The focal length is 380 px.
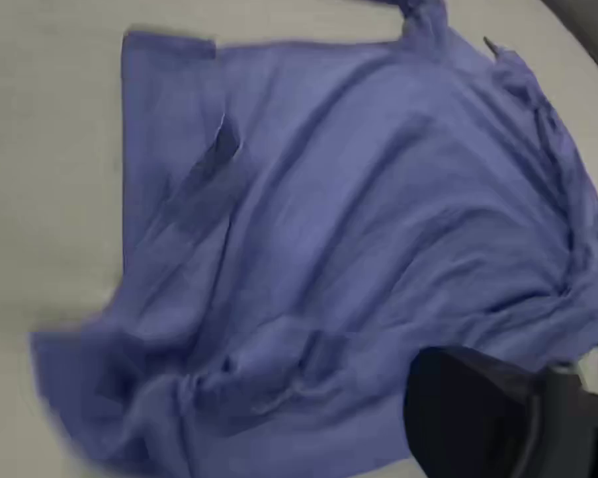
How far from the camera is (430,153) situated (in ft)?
0.972

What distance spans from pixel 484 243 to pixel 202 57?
0.263 m

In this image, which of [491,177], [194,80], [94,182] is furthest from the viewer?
[491,177]

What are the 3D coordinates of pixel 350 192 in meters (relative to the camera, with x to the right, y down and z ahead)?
(0.034, -0.029, 0.245)

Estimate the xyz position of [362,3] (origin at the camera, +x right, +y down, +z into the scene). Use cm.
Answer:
(9.7, -28.6, 41.3)

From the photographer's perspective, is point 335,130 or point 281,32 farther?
point 281,32

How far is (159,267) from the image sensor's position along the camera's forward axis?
0.185 m

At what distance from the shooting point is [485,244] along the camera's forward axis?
27.4cm

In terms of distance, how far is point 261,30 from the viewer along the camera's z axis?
312 mm

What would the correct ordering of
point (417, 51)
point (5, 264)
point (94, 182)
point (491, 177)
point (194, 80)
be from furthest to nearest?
point (417, 51) > point (491, 177) > point (194, 80) > point (94, 182) > point (5, 264)

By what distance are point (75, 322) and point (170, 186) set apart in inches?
3.74

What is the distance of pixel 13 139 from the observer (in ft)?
0.591

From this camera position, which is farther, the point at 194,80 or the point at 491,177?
the point at 491,177

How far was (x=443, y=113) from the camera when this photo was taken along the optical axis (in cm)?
32.6

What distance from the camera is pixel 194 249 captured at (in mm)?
197

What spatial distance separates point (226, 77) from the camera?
0.860ft

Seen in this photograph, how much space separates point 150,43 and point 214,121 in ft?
0.324

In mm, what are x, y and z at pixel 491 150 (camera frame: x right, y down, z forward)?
(186, -72, 330)

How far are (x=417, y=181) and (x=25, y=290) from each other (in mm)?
265

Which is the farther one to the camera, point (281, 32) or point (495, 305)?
point (281, 32)

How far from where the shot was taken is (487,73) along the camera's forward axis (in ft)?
1.370

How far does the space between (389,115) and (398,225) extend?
0.324 feet

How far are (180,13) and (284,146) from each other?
176 millimetres
